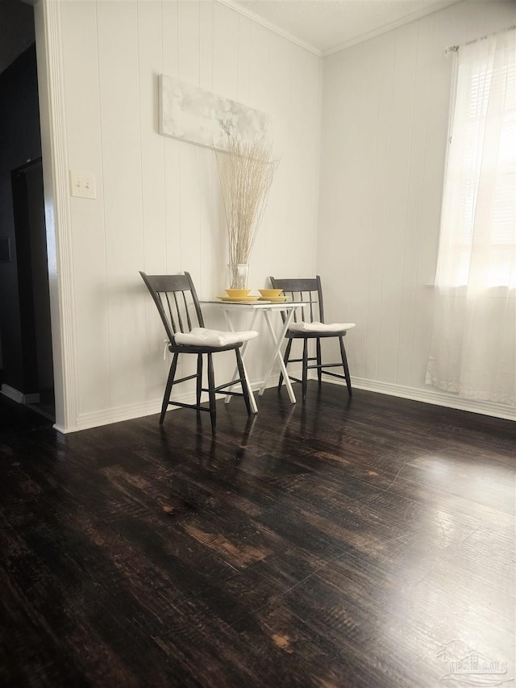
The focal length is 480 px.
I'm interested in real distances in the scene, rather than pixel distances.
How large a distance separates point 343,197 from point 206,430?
2256 mm

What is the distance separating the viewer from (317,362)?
12.5 feet

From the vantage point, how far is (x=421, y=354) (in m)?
3.50

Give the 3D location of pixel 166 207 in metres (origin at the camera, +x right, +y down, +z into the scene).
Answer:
(-0.57, -0.85, 3.03)

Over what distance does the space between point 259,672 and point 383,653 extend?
0.30 m

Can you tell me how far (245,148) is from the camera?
11.1 feet

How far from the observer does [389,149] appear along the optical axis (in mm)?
3570

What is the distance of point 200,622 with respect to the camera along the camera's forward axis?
1230 mm

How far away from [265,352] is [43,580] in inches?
101

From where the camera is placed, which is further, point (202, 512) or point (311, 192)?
point (311, 192)

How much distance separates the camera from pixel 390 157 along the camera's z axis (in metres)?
3.57

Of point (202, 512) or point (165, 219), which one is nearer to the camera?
point (202, 512)

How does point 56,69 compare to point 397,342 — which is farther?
point 397,342

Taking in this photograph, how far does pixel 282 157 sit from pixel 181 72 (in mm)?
1002

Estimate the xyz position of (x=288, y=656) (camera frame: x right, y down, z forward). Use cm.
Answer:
(7, 73, 112)

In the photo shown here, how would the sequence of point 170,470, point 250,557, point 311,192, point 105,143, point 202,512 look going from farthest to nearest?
point 311,192 > point 105,143 > point 170,470 > point 202,512 > point 250,557

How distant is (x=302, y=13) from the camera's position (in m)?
3.36

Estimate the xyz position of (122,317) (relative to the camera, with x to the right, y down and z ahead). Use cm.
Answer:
(-80, -16, 288)

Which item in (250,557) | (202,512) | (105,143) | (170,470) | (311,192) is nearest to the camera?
(250,557)

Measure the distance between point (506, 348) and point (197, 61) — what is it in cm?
266

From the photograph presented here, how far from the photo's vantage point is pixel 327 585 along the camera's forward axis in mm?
1394

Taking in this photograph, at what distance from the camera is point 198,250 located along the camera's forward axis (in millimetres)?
3246

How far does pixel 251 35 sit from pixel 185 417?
2.69 meters
